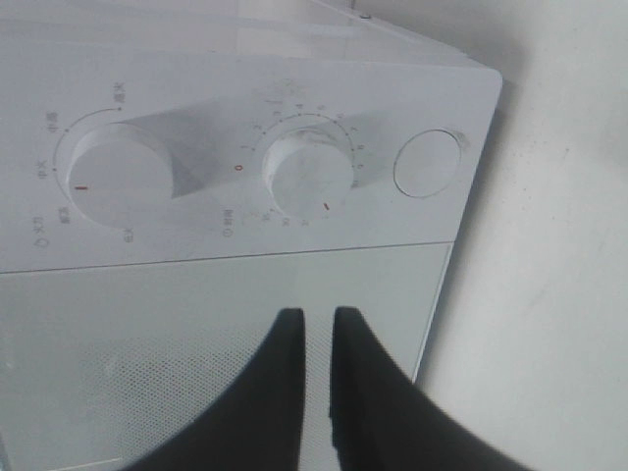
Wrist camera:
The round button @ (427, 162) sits 235mm from the camera.
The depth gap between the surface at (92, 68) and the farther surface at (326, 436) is 135mm.
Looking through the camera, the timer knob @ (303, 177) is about 201mm away.
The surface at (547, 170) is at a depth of 225mm.
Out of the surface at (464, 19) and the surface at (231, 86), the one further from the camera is the surface at (464, 19).
